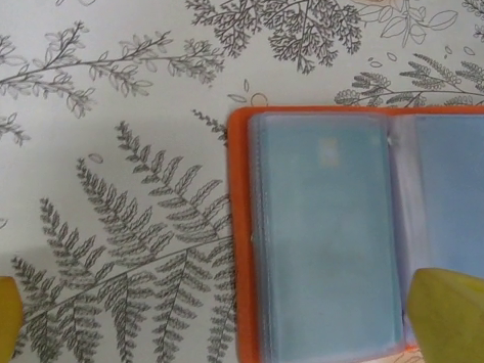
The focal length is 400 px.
Operator: Report the distance the holder near (x=356, y=238) lies ahead of the fingertips along the gripper's heading.
1: 4 inches
2: 2 inches
3: 1 inch
4: 7 inches
Robot: 2
Operator: From the wrist camera view, is the holder near (x=356, y=238) on the gripper's left side?
1: Yes
2: No
Robot: 2
